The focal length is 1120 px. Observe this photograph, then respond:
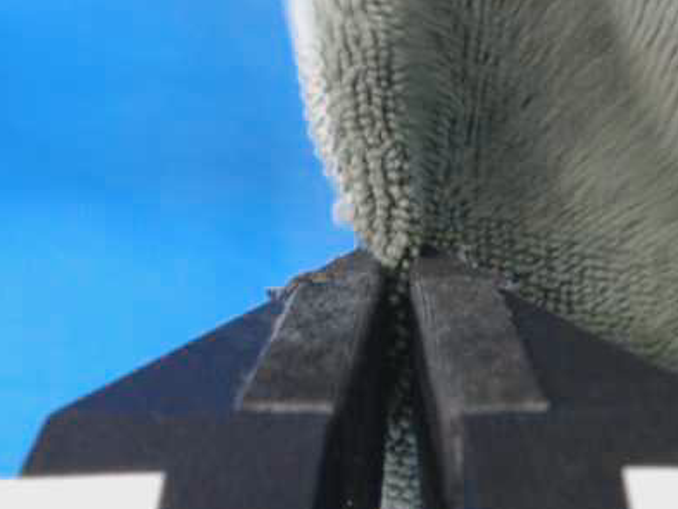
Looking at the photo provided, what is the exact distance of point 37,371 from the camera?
0.23m

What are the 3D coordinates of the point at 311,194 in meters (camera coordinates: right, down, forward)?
(-0.005, -0.012, 0.221)

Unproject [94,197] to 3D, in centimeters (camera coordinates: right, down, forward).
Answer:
(-5.0, -1.2, 23.1)

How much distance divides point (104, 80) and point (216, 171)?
3.0 cm

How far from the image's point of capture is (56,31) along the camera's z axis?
0.748 ft

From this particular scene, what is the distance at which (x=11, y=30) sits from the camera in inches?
9.05

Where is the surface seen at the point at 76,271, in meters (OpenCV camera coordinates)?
(-0.053, 0.003, 0.232)

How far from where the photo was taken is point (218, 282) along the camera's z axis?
0.23 m

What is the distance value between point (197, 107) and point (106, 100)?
0.02 m

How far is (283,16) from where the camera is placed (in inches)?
8.59

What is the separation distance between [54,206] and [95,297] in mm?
21

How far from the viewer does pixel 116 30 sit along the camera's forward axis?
22.6cm

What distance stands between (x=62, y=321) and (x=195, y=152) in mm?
45

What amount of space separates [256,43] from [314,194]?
0.03 meters

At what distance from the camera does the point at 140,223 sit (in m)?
0.23

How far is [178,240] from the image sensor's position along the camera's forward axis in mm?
228

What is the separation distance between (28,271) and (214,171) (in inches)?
1.76

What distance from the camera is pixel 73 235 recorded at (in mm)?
232
